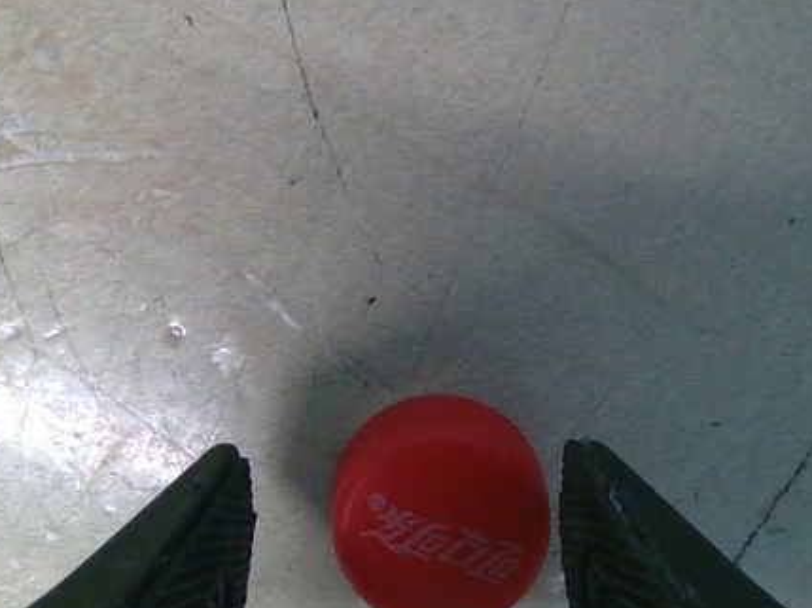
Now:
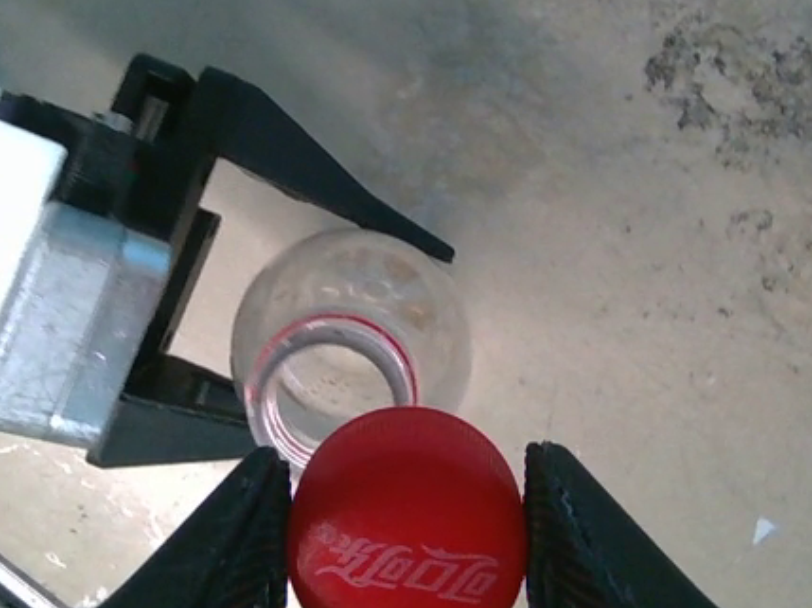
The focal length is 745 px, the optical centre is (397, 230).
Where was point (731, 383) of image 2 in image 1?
out of view
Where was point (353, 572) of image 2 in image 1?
moved
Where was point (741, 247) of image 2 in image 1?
out of view
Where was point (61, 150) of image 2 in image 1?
moved
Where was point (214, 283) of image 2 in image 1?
out of view
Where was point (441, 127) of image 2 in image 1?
out of view
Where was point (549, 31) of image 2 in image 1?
out of view
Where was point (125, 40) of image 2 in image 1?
out of view
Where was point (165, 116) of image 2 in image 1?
out of view
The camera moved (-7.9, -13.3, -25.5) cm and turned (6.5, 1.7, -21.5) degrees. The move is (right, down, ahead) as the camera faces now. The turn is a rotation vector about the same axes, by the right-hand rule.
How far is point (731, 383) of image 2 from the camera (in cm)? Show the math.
Match in image 1: out of view, so can't triangulate
Depth ≈ 36.1 cm
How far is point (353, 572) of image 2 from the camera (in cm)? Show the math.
Match in image 1: it moved, so can't triangulate
Depth ≈ 8.7 cm
